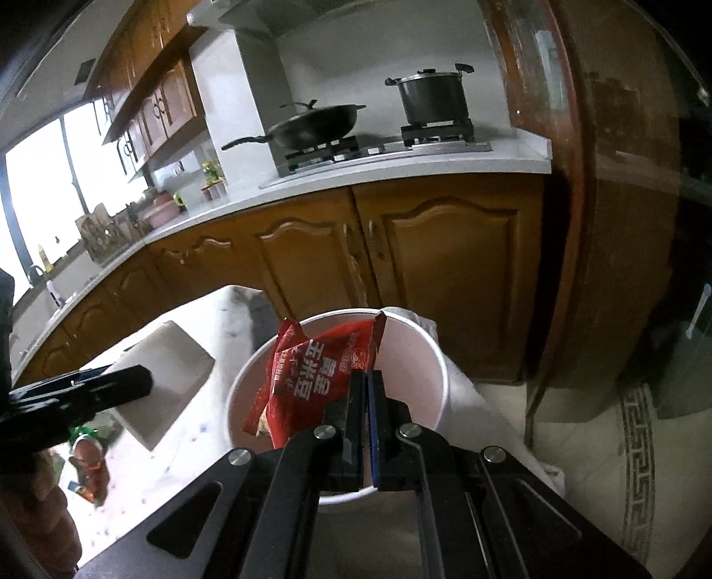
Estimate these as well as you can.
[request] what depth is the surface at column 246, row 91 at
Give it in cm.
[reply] 77.5
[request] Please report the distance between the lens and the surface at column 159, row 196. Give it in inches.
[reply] 59.8
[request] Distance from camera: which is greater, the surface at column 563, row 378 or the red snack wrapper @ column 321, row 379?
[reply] surface at column 563, row 378
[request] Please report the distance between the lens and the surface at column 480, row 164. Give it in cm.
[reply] 45.3
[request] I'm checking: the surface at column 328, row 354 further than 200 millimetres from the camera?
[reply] nope
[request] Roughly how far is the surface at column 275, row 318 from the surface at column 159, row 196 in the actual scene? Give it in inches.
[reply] 71.6
